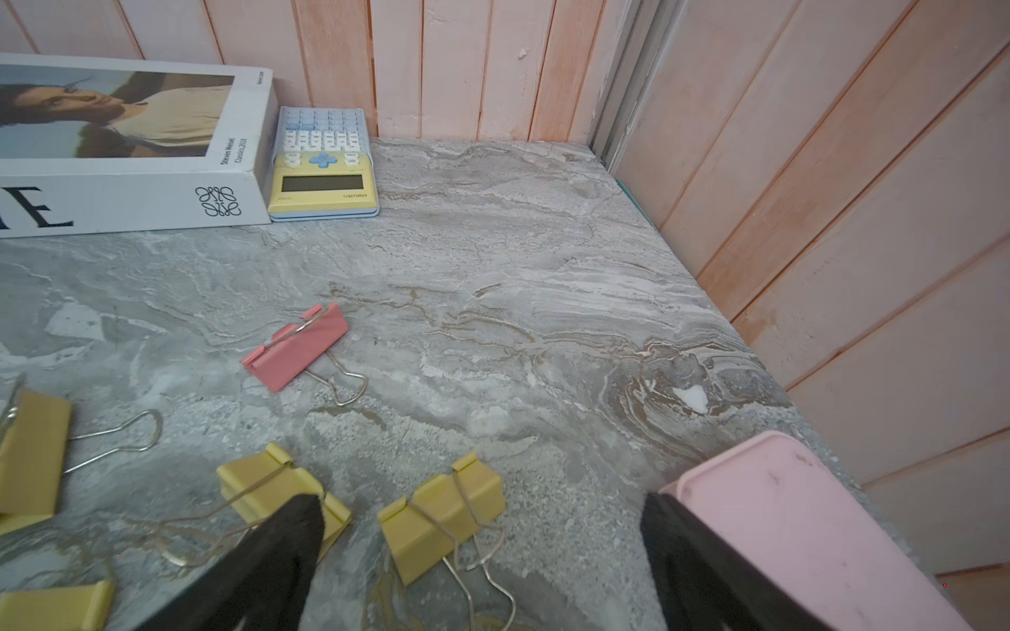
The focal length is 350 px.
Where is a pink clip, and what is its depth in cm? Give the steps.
Pixel: (298, 353)
Opposite edges: (283, 327), (313, 361)
Span in the image = √((313 - 283)² + (361 - 327)²) = 45 px
True span ≈ 2.3 cm
Distance from the camera = focal length × true span / span in the image = 350 × 2.3 / 45 = 17.9 cm
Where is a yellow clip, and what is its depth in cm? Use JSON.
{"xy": [442, 513], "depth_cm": 14.8}
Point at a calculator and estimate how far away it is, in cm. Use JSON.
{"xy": [322, 163], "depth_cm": 29.9}
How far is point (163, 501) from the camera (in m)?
0.151
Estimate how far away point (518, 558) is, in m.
0.157
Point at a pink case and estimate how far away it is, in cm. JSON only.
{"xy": [792, 525], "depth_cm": 15.3}
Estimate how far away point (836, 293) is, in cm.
24.8
